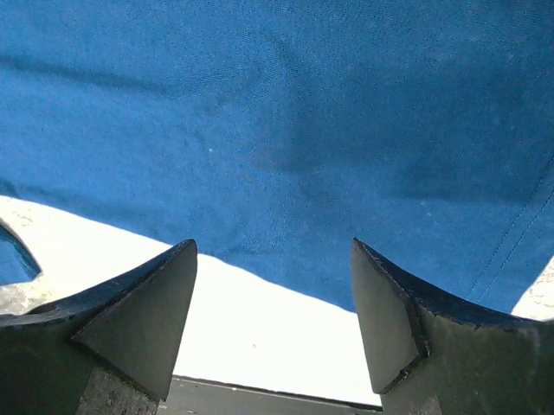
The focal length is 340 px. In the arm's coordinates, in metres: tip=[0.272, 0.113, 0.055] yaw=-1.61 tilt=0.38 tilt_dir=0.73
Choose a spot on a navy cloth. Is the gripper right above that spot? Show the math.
Navy cloth: at (264, 130)
Going straight down, the gripper lands at: (297, 194)
Offset right in the picture ≈ -0.017 m
Offset up in the picture ≈ 0.034 m
Picture right, in the arm's axes = (cos(yaw), sin(yaw)) = (cos(-1.61), sin(-1.61)) = (-0.039, -0.999)
Picture up, in the arm's axes = (-sin(yaw), cos(yaw)) = (0.999, -0.039)
Move = offset right · picture right + offset up · picture up = -0.017 · (-0.039, -0.999) + 0.034 · (0.999, -0.039) = (0.035, 0.016) m
Target = tip + move = (0.272, 0.113) + (0.035, 0.016) = (0.307, 0.129) m
Distance to move = √(0.035² + 0.016²) = 0.038 m
Lined up (within 0.02 m)? 0.038 ≥ 0.02, so no
